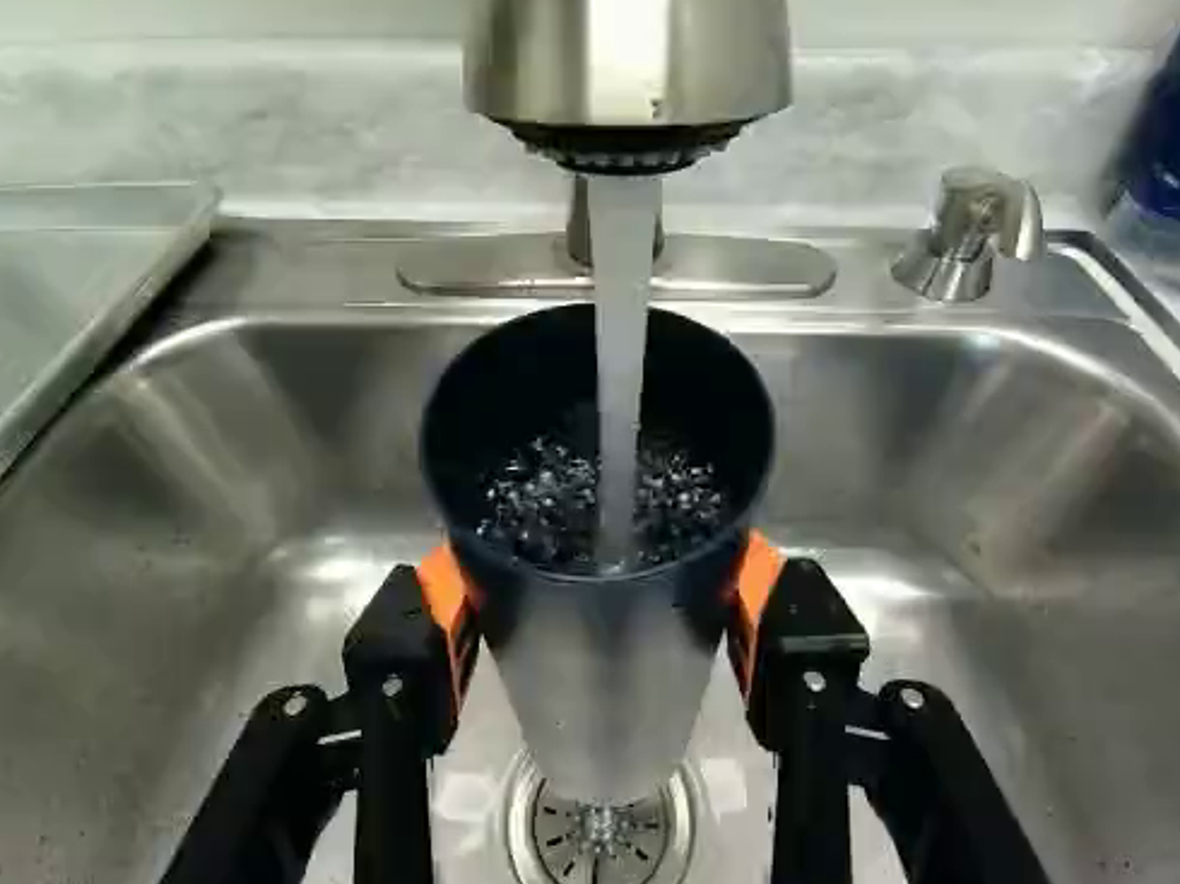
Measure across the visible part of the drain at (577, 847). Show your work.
Real span ≈ 10.6 cm
Edges: (510, 840), (687, 859)
Span in the image = √((687 - 510)² + (859 - 840)²) = 178 px
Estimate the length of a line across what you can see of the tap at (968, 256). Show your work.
Real span ≈ 7.4 cm
Edges: (943, 302), (1011, 180)
Span in the image = √((1011 - 943)² + (302 - 180)²) = 140 px
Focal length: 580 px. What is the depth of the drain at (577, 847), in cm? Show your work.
Distance = focal length · real span / span in the image = 580 · 10.6 / 178 = 34.5 cm
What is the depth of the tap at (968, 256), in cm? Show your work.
Distance = focal length · real span / span in the image = 580 · 7.4 / 140 = 30.7 cm
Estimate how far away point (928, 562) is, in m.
0.401
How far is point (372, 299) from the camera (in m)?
0.337
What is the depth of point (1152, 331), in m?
0.310
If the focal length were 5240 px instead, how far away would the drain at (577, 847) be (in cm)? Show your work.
Distance = focal length · real span / span in the image = 5240 · 10.6 / 178 = 312.0 cm
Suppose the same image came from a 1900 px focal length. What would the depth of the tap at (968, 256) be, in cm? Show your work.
Distance = focal length · real span / span in the image = 1900 · 7.4 / 140 = 100.4 cm
